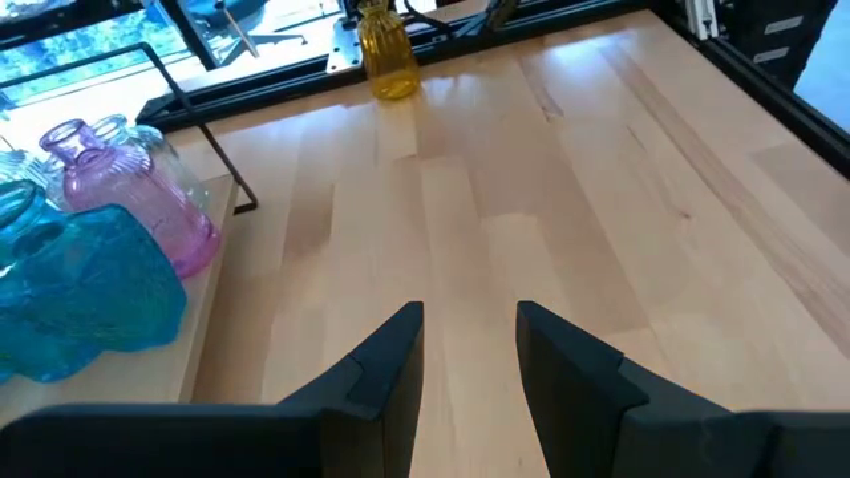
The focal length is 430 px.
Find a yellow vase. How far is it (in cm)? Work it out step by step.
Location: (385, 41)
Edges: (362, 54), (410, 41)
Apparent size = sqrt((410 - 362)**2 + (54 - 41)**2) = 50 px
Physical size ~ 5.9 cm
Depth = focal length * physical size / apparent size = 430 * 5.9 / 50 = 50.7 cm
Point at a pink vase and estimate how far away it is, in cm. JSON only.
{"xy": [113, 177], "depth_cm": 29.0}
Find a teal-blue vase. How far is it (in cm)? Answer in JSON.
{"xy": [93, 296], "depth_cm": 25.3}
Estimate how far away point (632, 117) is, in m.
0.425
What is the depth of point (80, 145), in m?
0.282
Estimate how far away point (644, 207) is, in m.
0.351
